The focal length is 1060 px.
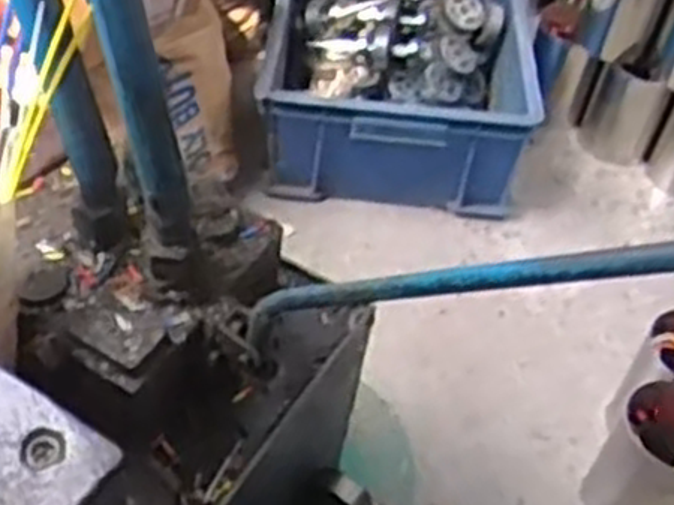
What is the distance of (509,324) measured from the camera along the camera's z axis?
43.14 inches

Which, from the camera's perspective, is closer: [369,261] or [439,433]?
[439,433]

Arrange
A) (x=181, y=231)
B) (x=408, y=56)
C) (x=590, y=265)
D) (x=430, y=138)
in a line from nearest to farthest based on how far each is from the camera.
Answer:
1. (x=590, y=265)
2. (x=181, y=231)
3. (x=430, y=138)
4. (x=408, y=56)

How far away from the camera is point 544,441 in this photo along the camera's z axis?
3.345 feet

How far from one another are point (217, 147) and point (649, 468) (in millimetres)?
515

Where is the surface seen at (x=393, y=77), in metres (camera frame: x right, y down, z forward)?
(0.065, -0.203, 1.230)

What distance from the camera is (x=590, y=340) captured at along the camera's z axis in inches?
43.42

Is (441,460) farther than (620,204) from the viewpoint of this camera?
No

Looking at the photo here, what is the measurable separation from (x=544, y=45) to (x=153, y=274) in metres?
0.759

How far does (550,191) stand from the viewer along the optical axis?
1.240 m

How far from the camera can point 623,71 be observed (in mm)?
1212

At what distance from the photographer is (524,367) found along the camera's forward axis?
1.071 meters

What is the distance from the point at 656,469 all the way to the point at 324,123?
0.476m

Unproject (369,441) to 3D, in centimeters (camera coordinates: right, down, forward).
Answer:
(2.9, 17.4, 98.9)

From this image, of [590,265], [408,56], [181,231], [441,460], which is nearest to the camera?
[590,265]

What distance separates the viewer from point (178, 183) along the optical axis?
0.580m

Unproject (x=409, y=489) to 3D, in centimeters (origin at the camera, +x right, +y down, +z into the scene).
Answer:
(6.4, 21.0, 95.8)

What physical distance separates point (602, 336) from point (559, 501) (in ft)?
0.671

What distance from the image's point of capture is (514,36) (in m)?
1.227

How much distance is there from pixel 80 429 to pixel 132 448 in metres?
0.188

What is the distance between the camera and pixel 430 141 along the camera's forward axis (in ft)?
3.575

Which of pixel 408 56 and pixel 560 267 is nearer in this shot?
pixel 560 267

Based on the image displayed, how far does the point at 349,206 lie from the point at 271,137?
12.4 cm
